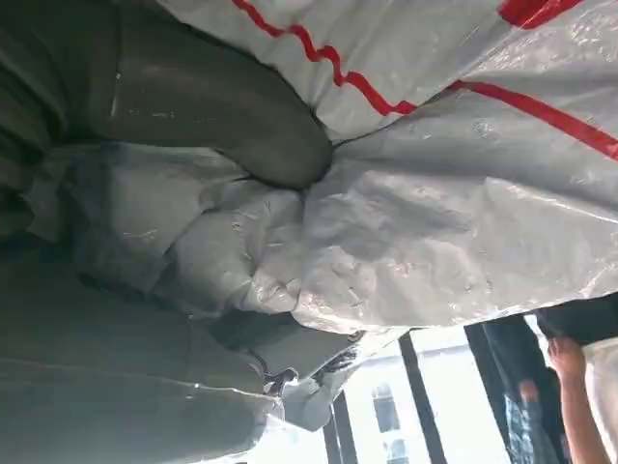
[INFO] pixel column 380, row 421 distance from viewpoint: 160 centimetres.
[INFO] range to pixel column 465, row 411: 162 centimetres.
[INFO] pixel column 361, row 392 z distance from camera: 167 centimetres.
[INFO] pixel column 389, row 400 depth (from camera): 164 centimetres.
[INFO] viewer distance to pixel column 429, row 424: 152 centimetres.
